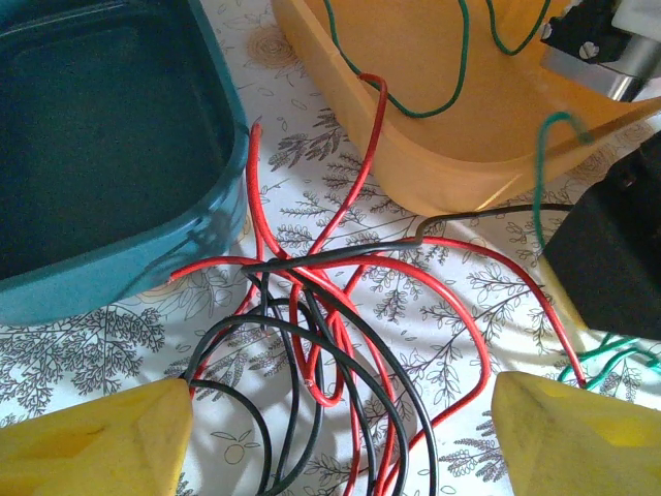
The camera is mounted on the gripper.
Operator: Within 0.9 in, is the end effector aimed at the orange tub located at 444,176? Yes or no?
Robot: no
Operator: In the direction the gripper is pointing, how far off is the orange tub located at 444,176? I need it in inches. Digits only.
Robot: 3.7
